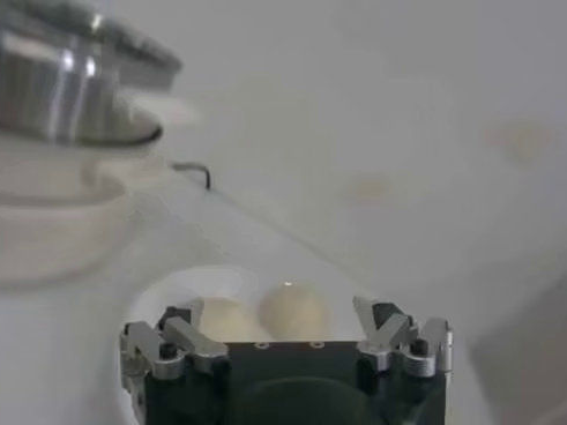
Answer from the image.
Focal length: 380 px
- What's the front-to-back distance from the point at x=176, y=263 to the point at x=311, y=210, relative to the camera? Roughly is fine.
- approx. 26 centimeters
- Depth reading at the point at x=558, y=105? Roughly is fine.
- approx. 52 centimeters
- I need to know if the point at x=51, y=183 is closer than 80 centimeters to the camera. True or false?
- true
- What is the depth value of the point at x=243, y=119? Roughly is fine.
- approx. 68 centimeters
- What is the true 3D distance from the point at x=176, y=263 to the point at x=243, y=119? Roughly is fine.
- approx. 36 centimeters
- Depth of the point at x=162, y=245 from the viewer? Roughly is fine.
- approx. 41 centimeters
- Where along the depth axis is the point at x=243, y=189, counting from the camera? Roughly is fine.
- approx. 65 centimeters
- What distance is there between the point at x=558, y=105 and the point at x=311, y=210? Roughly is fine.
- approx. 37 centimeters
